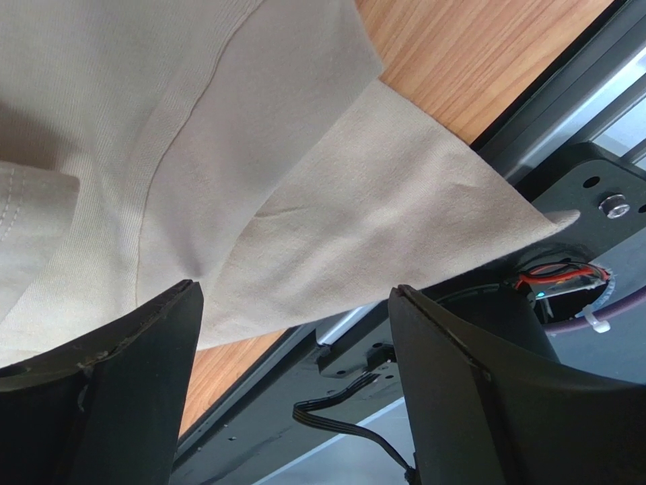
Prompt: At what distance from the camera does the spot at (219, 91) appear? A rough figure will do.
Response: Somewhere near 13 centimeters.

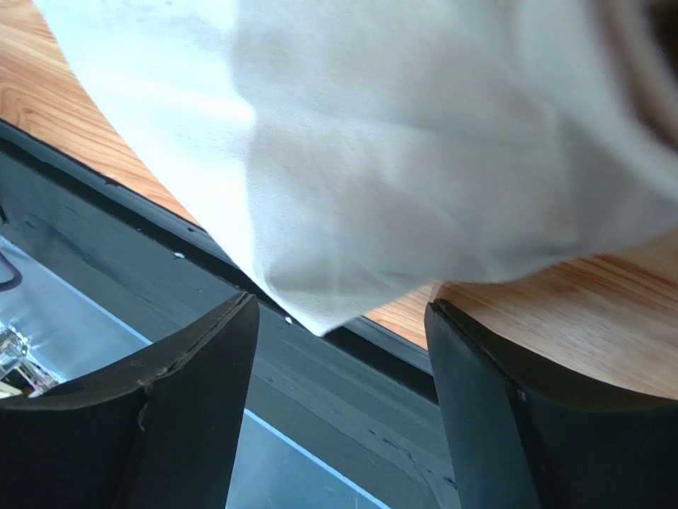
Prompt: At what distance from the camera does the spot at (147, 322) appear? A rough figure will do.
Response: Somewhere near 31 centimeters.

